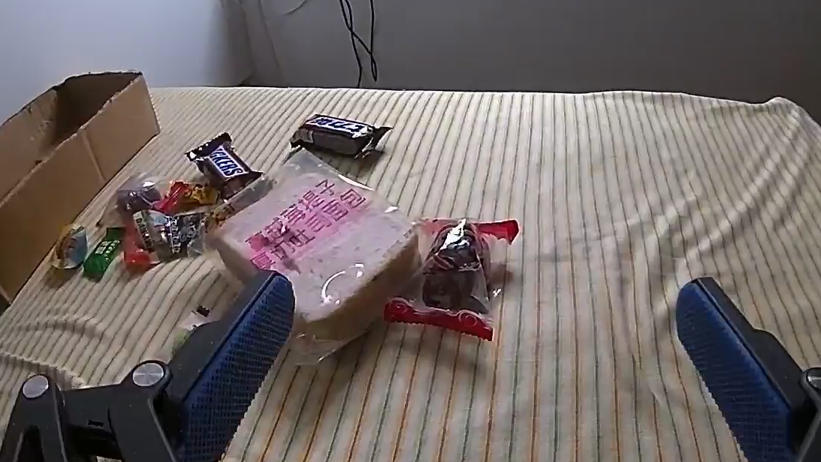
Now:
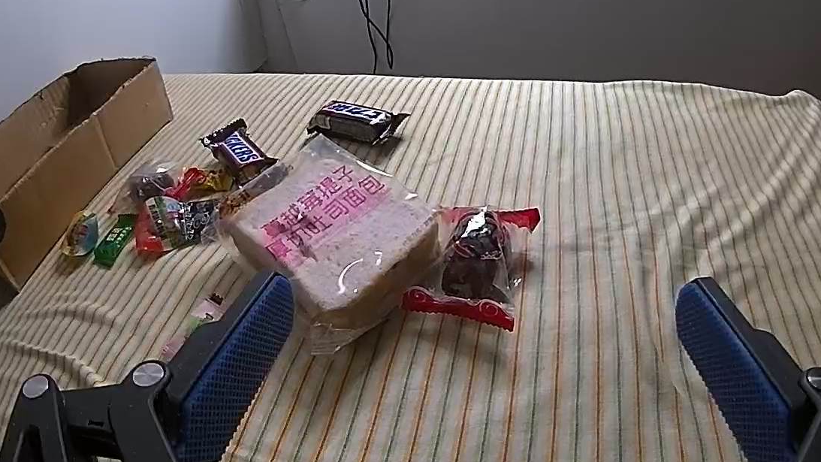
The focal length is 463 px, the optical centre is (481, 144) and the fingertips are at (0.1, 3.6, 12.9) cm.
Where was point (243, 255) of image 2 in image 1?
[229, 267]
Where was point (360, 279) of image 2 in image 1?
[341, 291]
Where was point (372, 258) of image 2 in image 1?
[353, 270]
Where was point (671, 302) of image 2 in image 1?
[650, 310]
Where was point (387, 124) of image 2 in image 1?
[369, 137]
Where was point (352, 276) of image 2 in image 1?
[334, 288]
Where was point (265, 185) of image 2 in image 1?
[250, 198]
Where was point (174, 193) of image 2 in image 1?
[161, 207]
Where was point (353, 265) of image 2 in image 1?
[335, 277]
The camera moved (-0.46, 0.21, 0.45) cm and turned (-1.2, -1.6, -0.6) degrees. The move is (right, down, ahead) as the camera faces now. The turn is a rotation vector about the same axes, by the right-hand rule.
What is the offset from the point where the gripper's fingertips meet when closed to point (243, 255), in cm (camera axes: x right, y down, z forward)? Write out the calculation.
Same point in image 1: (229, 267)
Lens distortion: too large to triangulate
Depth by eye ≈ 23.3 cm
Right of the camera ≈ -13.5 cm
Down from the camera ≈ 6.3 cm
Offset = (right, down, depth) − fingertips = (-13.5, 6.3, 23.3) − (0.1, 3.6, 12.9) = (-13.6, 2.7, 10.4) cm
Between the fingers? no
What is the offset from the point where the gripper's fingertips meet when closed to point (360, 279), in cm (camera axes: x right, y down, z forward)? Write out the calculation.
Same point in image 1: (341, 291)
Lens distortion: small
Corrected for the turn = (341, 291) rotated by (1.2, 1.6, 0.6) degrees = (354, 278)
Parallax in x = 354 − 360 = -6 px, too small to triangulate
Depth by eye ≈ 19.9 cm
Right of the camera ≈ -5.5 cm
Down from the camera ≈ 6.1 cm
Offset = (right, down, depth) − fingertips = (-5.5, 6.1, 19.9) − (0.1, 3.6, 12.9) = (-5.6, 2.5, 7.0) cm
Between the fingers? no
